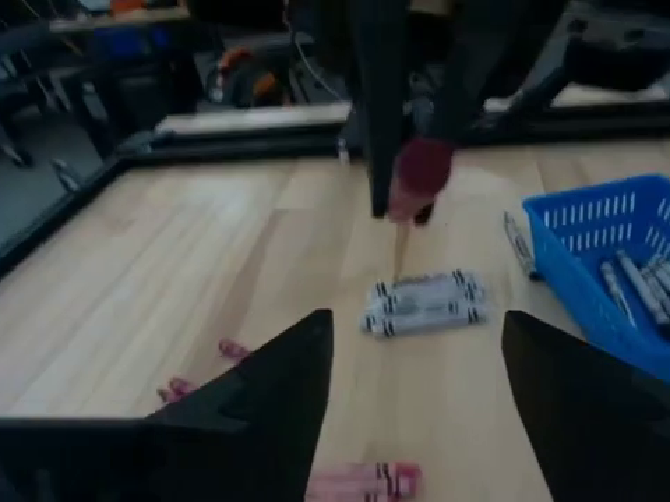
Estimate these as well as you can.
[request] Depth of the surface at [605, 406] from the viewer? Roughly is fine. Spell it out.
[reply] six centimetres
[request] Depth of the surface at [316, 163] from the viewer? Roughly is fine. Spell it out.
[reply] fifty-six centimetres
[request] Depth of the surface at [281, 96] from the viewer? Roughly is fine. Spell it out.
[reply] two hundred twenty-one centimetres
